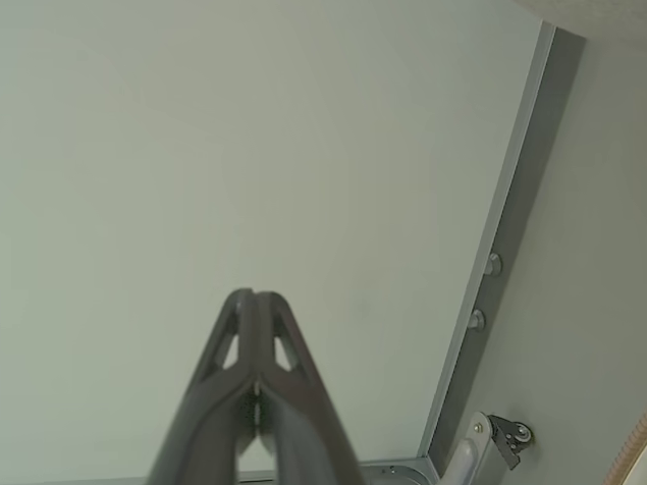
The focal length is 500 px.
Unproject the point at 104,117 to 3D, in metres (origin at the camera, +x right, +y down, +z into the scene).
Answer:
(-0.264, -0.153, 0.576)

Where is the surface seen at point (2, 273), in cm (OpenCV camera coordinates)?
(-43.6, 4.2, 61.8)

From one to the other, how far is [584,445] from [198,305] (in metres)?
0.55

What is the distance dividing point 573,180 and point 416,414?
0.47 meters

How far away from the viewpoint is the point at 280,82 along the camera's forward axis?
0.61 meters

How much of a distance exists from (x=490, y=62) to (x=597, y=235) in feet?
0.83

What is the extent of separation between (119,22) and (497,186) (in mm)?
539

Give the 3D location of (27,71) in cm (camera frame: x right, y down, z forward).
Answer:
(-34.0, -19.9, 53.2)

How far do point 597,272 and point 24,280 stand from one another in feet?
2.46

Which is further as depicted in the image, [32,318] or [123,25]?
[32,318]

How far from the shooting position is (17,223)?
598mm

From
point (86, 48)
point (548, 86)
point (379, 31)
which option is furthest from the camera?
point (548, 86)

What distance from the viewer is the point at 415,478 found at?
3.126 feet

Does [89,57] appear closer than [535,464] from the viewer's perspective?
Yes

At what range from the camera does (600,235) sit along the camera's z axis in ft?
2.21

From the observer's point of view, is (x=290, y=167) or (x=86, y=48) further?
(x=290, y=167)

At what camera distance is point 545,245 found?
2.535ft

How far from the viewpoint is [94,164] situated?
0.59 meters

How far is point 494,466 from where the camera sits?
0.88m

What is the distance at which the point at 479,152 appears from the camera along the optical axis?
71.6 cm

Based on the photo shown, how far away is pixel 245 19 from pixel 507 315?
1.977ft

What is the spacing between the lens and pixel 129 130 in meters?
0.59

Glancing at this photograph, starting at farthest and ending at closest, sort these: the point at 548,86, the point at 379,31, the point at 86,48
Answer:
the point at 548,86, the point at 379,31, the point at 86,48
